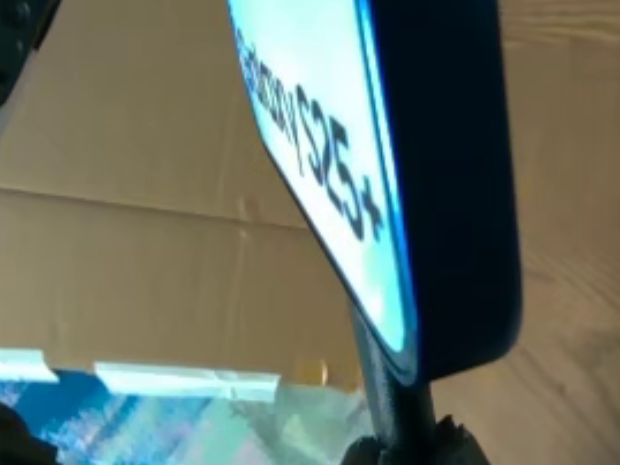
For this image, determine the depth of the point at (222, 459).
40.3 inches
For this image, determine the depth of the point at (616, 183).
19.2 inches
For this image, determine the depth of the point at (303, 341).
39.3 inches
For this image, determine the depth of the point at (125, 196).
36.1 inches
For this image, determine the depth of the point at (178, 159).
36.0 inches
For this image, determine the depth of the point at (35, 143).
34.9 inches
